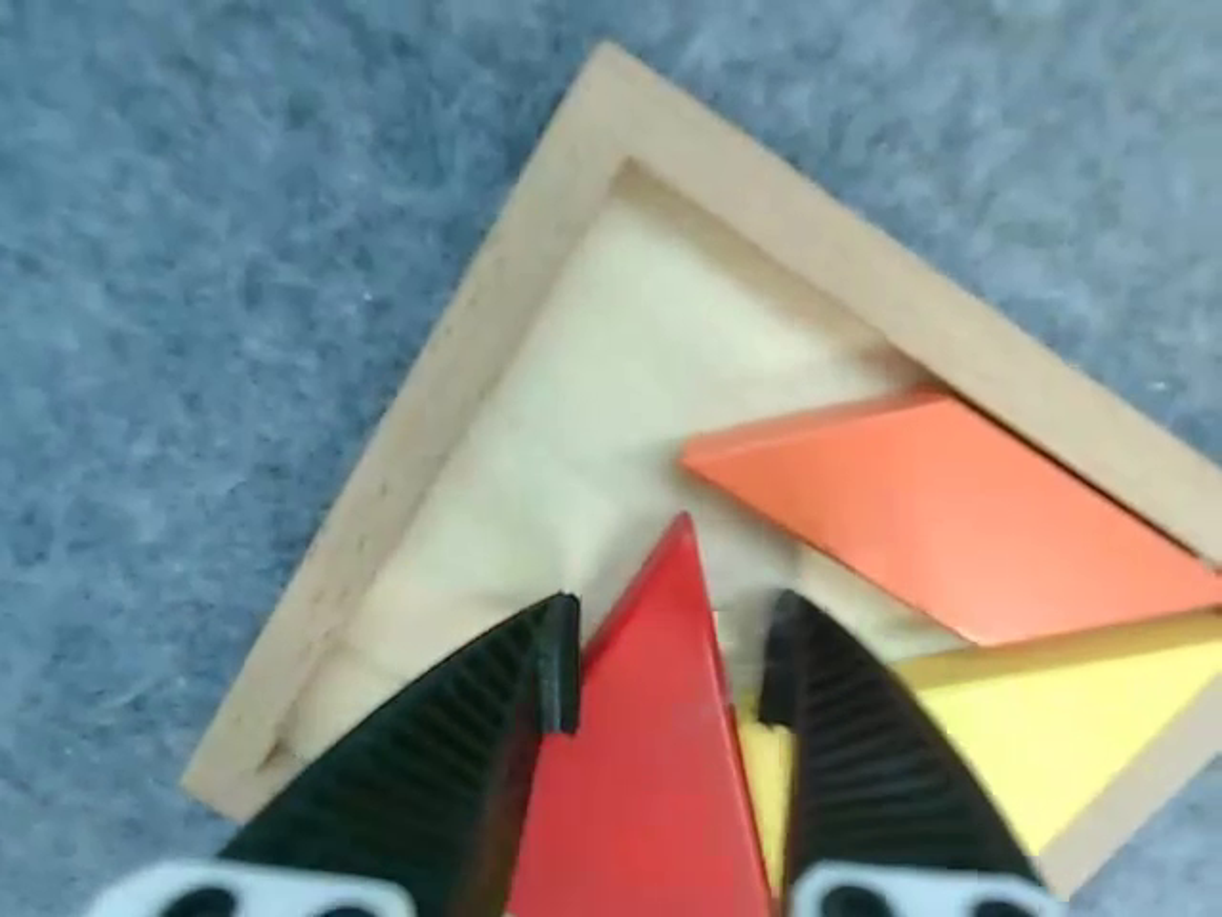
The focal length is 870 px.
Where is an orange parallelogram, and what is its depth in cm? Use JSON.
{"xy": [936, 518], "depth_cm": 12.3}
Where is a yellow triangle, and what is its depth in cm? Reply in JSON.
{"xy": [1012, 709], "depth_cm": 13.0}
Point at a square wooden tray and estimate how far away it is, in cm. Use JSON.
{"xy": [436, 446], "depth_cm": 12.7}
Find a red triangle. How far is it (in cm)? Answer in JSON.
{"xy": [640, 767], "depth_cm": 13.4}
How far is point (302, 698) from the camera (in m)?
0.14
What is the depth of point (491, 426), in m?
0.13
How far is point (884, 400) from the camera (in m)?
0.12
